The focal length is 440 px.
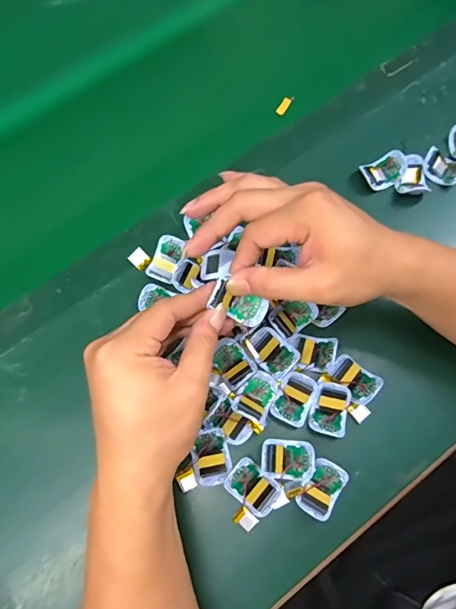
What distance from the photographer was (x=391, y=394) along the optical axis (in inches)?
14.82

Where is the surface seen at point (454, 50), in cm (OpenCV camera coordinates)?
(29.7, -33.4, 57.5)

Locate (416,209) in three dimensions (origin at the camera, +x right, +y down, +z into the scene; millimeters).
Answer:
(193, -97, 446)

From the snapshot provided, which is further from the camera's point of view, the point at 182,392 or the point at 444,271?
the point at 444,271

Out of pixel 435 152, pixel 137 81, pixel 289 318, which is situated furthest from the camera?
pixel 137 81

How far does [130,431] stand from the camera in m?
0.260

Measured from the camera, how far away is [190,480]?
1.146ft

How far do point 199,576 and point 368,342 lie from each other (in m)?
0.238

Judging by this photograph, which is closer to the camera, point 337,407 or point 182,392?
point 182,392

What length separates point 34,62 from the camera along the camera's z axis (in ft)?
2.364

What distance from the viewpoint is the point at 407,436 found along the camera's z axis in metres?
0.369

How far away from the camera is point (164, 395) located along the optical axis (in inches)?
10.46

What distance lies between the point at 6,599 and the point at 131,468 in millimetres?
173

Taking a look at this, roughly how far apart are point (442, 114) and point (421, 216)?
0.402 feet

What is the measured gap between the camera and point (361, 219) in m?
0.292

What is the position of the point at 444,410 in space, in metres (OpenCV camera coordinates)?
(0.187, 0.092, 0.375)

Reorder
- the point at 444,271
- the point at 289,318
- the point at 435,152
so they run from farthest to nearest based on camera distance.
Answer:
the point at 435,152
the point at 289,318
the point at 444,271

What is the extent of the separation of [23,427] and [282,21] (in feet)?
2.540

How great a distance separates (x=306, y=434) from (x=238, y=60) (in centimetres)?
73.9

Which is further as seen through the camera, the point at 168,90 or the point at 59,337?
the point at 168,90

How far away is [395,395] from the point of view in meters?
0.377

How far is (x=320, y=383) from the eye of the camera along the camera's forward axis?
14.47 inches

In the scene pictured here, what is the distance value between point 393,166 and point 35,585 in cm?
47.7
